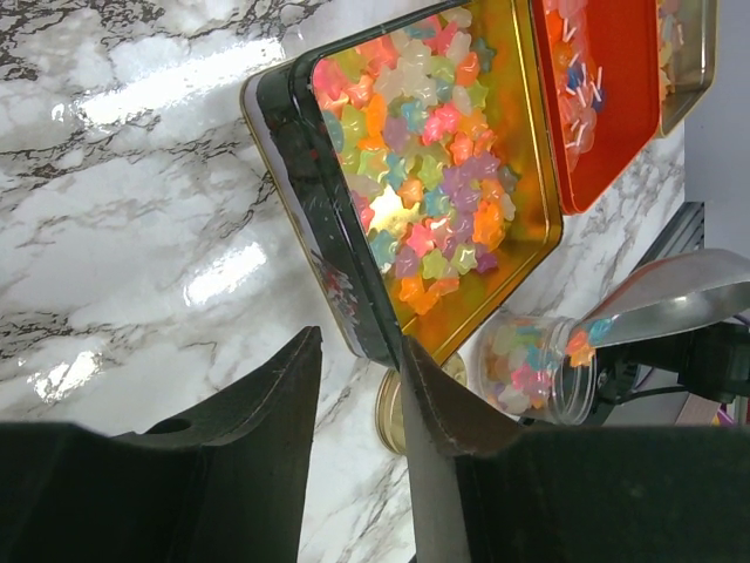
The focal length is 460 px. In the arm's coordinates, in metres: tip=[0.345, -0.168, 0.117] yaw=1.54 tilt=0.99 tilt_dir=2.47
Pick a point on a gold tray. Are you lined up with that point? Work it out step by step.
Gold tray: at (422, 175)
Going straight down, the gripper lands at: (227, 304)
Offset right in the image ≈ 0.124 m
Offset up in the image ≈ 0.068 m
Image right, in the arm's axes = (cos(yaw), sin(yaw)) = (cos(1.54), sin(1.54)) = (0.031, 1.000)
Image up, in the arm's axes = (-sin(yaw), cos(yaw)) = (-1.000, 0.031)
Move = offset right × image right + offset up × image up = 0.124 × (0.031, 1.000) + 0.068 × (-1.000, 0.031) = (-0.064, 0.126) m
Target = tip + move = (0.345, -0.168) + (-0.064, 0.126) = (0.281, -0.042) m
Distance to move = √((-0.064)² + 0.126²) = 0.141 m
Lined up (within 0.02 m)? 0.141 ≥ 0.02, so no
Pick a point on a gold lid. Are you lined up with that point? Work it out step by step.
Gold lid: at (389, 412)
Going straight down, the gripper lands at: (227, 304)
Offset right in the image ≈ 0.104 m
Offset up in the image ≈ -0.083 m
Image right, in the arm's axes = (cos(yaw), sin(yaw)) = (cos(1.54), sin(1.54)) = (0.031, 1.000)
Image up, in the arm's axes = (-sin(yaw), cos(yaw)) = (-1.000, 0.031)
Move = offset right × image right + offset up × image up = 0.104 × (0.031, 1.000) + (-0.083) × (-1.000, 0.031) = (0.086, 0.101) m
Target = tip + move = (0.345, -0.168) + (0.086, 0.101) = (0.431, -0.067) m
Distance to move = √(0.086² + 0.101²) = 0.133 m
Lined up (within 0.02 m)? 0.133 ≥ 0.02, so no
